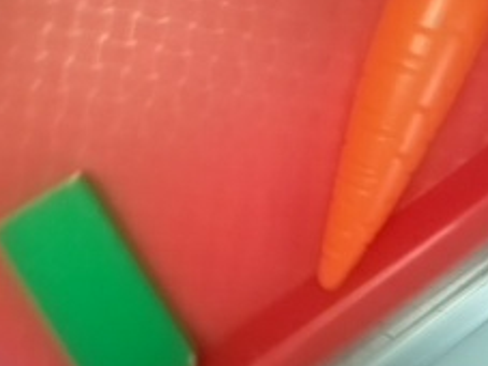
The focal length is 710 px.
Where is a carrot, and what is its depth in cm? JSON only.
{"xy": [409, 100], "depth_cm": 18.6}
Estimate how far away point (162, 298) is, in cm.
19.4
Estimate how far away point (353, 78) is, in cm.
21.3
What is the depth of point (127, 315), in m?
0.190
